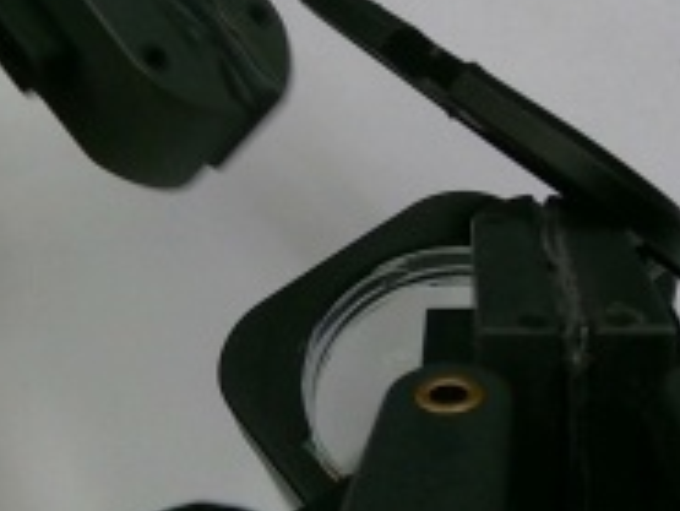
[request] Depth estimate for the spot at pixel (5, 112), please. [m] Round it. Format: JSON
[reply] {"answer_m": 0.35}
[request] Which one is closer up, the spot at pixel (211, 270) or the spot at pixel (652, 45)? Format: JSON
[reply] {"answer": "spot at pixel (211, 270)"}
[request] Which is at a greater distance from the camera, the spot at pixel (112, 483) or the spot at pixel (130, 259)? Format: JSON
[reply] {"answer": "spot at pixel (130, 259)"}
